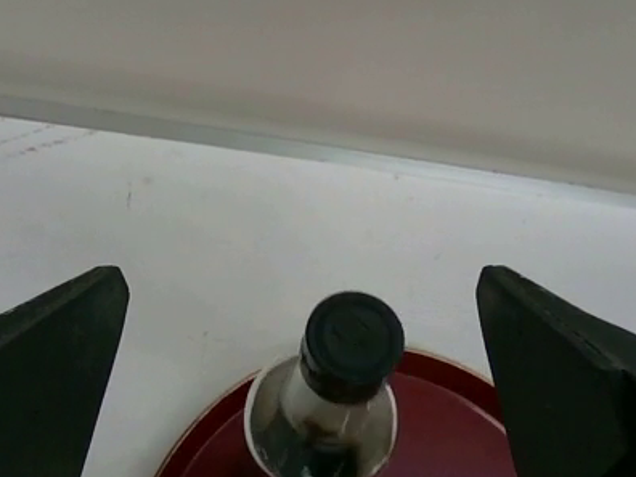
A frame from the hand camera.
- depth from camera for the tall black-capped bottle at [326, 419]
A. 10.5 cm
B. 15.9 cm
C. 6.9 cm
D. 24.2 cm
- D
- How much distance separates the camera from the round dark-red plate at [460, 476]?
A. 42.6 cm
B. 28.2 cm
- A
- Work out how far point [633, 296] is from the camera's viewpoint.
A. 84.0 cm
B. 134.2 cm
C. 52.5 cm
- C
